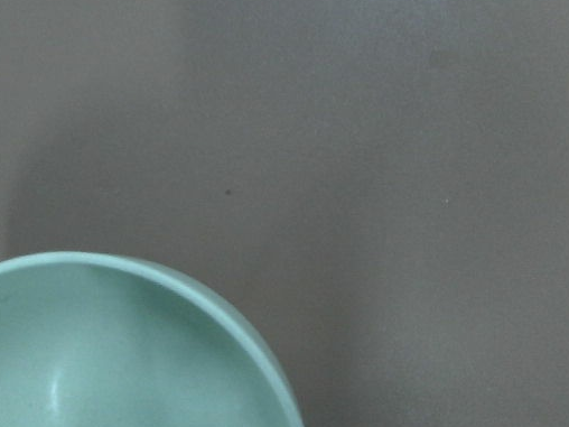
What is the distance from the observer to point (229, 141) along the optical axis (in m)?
0.235

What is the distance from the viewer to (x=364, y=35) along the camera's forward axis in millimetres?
228

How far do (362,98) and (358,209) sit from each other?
49 millimetres

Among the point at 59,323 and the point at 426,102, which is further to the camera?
the point at 426,102

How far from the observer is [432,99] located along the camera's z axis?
8.98 inches

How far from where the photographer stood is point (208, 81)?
234 millimetres

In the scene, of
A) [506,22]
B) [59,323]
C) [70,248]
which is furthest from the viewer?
[70,248]

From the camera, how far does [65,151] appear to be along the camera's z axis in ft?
0.790

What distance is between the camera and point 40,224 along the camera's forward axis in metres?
0.244

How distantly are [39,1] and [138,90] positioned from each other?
63 mm

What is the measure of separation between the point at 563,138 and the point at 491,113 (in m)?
0.032

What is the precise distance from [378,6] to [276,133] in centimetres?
7.1

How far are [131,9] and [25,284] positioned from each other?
5.13 inches

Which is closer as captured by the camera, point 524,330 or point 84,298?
point 84,298

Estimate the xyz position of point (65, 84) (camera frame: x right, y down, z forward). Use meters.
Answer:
(-0.103, -0.061, 0.238)

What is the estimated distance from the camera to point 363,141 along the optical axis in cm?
23.2

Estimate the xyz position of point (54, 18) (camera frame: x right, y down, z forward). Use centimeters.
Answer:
(-10.8, -9.2, 23.6)

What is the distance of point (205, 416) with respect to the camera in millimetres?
206

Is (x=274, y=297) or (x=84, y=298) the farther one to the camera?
(x=274, y=297)

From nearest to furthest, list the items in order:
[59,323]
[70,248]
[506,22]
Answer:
[59,323] → [506,22] → [70,248]

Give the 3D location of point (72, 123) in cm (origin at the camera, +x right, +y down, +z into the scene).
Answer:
(-10.0, -4.2, 24.0)

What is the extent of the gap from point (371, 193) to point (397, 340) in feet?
0.221

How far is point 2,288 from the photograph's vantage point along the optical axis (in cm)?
18.9
